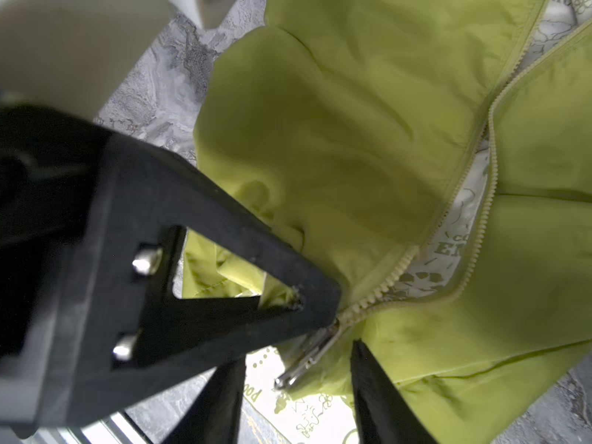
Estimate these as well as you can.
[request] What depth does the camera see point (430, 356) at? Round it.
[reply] 19 cm
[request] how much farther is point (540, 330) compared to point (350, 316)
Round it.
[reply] 9 cm
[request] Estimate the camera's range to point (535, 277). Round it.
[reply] 19 cm
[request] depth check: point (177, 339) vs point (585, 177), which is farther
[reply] Point (585, 177)
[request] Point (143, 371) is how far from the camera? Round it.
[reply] 6 cm
